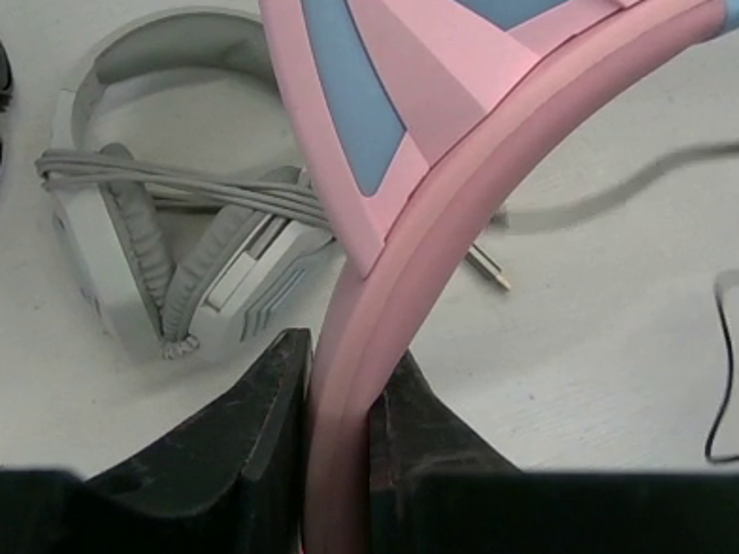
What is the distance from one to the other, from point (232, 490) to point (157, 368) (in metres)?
0.413

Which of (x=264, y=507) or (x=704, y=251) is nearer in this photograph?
(x=264, y=507)

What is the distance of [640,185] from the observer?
1.585 feet

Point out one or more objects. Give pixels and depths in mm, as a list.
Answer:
- pink cat-eared headband [404,32]: 95 mm

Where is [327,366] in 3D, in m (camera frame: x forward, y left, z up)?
(0.108, 0.006, -0.013)

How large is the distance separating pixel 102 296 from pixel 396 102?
318 mm

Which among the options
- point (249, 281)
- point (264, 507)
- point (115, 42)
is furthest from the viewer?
point (115, 42)

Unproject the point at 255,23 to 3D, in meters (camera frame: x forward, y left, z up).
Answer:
(0.444, 0.069, 0.153)

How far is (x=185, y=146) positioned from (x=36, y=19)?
0.436 ft

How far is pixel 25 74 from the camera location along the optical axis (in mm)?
481

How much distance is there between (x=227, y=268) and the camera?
0.375 meters

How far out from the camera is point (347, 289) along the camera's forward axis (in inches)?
4.25

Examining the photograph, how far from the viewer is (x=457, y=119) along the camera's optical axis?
0.321ft

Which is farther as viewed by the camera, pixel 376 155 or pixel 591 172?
pixel 591 172

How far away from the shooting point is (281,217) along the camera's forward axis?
38.4cm

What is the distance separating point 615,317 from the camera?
0.475m

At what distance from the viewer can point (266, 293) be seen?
15.22 inches

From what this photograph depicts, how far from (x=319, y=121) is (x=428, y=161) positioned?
1.6 cm
